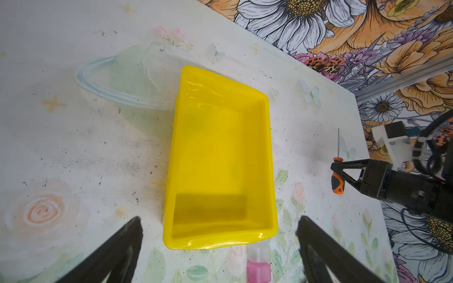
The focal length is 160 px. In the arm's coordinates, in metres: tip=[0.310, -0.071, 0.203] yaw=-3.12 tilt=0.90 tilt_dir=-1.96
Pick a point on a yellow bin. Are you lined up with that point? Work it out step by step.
Yellow bin: pixel (220, 211)
Where the gripper would land if lowered vertically: (176, 212)
Offset right in the image ≈ 0.098 m
Offset up in the image ≈ -0.008 m
Image right, in the arm's axes = (cos(yaw), sin(yaw)) = (cos(-3.12), sin(-3.12)) = (-1.000, -0.022)
Image up, in the arm's axes = (-sin(yaw), cos(yaw)) = (0.022, -1.000)
Move = offset right × image right + offset up × image up = 0.098 × (-1.000, -0.022) + (-0.008) × (0.022, -1.000) = (-0.098, 0.006) m
Target = tip + move = (0.310, -0.071) + (-0.098, 0.006) = (0.212, -0.065) m
Length of the move = √((-0.098)² + 0.006²) = 0.098 m
Lined up (within 0.02 m)? 0.098 ≥ 0.02, so no
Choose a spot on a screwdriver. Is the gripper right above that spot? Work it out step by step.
Screwdriver: pixel (337, 180)
Where the gripper would land if lowered vertically: (176, 212)
Offset right in the image ≈ 0.353 m
Offset up in the image ≈ 0.046 m
Image right, in the arm's axes = (cos(yaw), sin(yaw)) = (cos(-3.12), sin(-3.12)) = (-1.000, -0.022)
Image up, in the arm's axes = (-sin(yaw), cos(yaw)) = (0.022, -1.000)
Move = offset right × image right + offset up × image up = 0.353 × (-1.000, -0.022) + 0.046 × (0.022, -1.000) = (-0.352, -0.054) m
Target = tip + move = (0.310, -0.071) + (-0.352, -0.054) = (-0.042, -0.125) m
Length of the move = √((-0.352)² + (-0.054)²) = 0.356 m
Lined up (within 0.02 m)? 0.356 ≥ 0.02, so no
